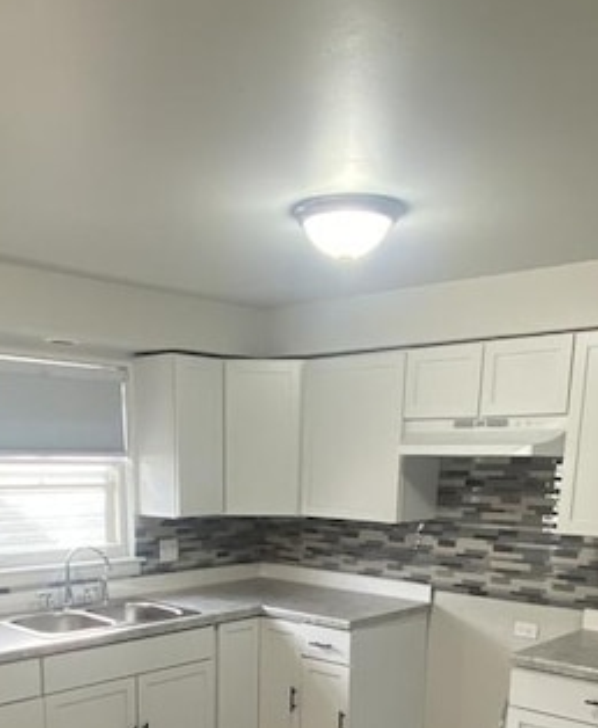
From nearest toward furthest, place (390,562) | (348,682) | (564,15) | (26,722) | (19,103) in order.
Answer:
(564,15) < (19,103) < (26,722) < (348,682) < (390,562)

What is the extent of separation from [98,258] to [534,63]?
1988mm

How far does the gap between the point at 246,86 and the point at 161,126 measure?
0.30 meters

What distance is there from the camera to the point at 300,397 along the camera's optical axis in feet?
13.4

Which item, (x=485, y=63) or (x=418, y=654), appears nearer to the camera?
(x=485, y=63)

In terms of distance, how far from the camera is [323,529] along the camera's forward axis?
428cm

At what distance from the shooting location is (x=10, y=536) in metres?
3.46

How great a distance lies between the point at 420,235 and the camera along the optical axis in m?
2.83

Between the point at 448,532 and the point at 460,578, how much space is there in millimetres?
236

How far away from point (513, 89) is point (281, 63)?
0.48 metres

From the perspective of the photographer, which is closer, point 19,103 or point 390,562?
point 19,103

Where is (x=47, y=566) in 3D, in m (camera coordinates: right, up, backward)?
(-1.23, -1.00, -3.50)

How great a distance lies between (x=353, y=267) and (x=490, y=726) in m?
2.22

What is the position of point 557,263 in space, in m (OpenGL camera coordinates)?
(1.00, 0.34, -3.28)

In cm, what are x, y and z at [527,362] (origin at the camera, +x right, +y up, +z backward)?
(93, -4, -335)

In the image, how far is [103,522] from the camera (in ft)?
12.7

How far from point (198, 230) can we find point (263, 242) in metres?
0.27

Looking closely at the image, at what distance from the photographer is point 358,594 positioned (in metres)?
3.95

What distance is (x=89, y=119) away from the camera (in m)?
1.87

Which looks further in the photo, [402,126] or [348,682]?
[348,682]

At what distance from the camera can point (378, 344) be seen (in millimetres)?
3860

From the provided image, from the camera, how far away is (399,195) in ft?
7.85

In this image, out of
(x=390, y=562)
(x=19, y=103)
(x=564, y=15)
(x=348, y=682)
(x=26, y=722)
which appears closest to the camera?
(x=564, y=15)
